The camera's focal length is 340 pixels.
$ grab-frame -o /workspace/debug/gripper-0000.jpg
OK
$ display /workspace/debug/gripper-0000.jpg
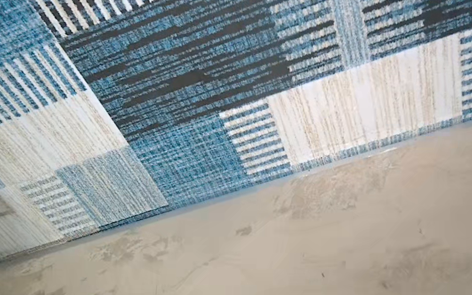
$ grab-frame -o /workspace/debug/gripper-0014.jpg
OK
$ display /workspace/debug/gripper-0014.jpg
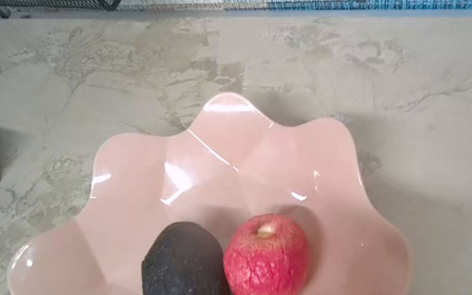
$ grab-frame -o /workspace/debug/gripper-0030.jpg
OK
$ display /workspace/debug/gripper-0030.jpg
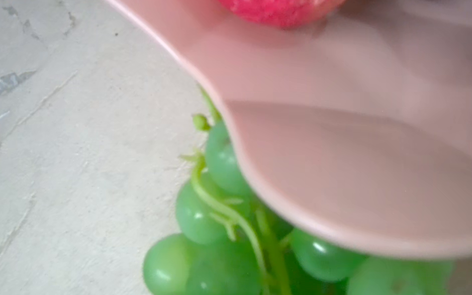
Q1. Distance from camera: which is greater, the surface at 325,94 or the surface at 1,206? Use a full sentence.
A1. For the surface at 325,94 versus the surface at 1,206, the deeper object is the surface at 1,206.

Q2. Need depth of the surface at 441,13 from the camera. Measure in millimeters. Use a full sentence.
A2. Looking through the camera, the surface at 441,13 is about 110 millimeters away.

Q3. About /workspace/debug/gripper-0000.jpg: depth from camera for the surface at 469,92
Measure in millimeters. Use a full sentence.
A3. The z-distance from the camera to the surface at 469,92 is 417 millimeters.

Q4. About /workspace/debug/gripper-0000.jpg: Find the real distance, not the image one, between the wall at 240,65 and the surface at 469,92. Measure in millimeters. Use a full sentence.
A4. The distance separating the wall at 240,65 and the surface at 469,92 is roughly 308 millimeters.

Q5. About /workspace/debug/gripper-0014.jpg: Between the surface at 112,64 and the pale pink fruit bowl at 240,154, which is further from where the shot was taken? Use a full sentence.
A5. Of the pale pink fruit bowl at 240,154 and the surface at 112,64, the more distant from the viewpoint is the surface at 112,64.

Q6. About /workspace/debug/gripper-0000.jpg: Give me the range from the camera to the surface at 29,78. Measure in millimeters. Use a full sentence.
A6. The distance between the lens and the surface at 29,78 is 496 millimeters.

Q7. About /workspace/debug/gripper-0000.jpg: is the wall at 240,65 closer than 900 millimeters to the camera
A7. Yes

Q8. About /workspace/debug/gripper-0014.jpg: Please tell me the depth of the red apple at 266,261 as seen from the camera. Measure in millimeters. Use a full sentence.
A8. The red apple at 266,261 sits 200 millimeters from the camera.

